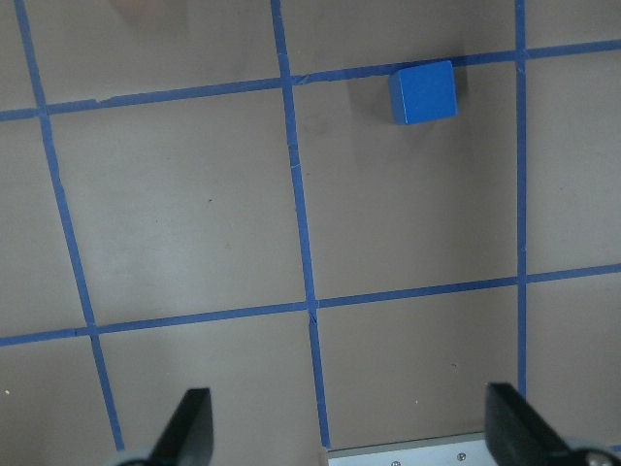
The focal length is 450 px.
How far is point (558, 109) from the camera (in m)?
0.466
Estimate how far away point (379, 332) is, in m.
0.516
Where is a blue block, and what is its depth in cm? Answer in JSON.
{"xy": [421, 89], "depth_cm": 40.9}
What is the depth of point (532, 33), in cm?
44.8
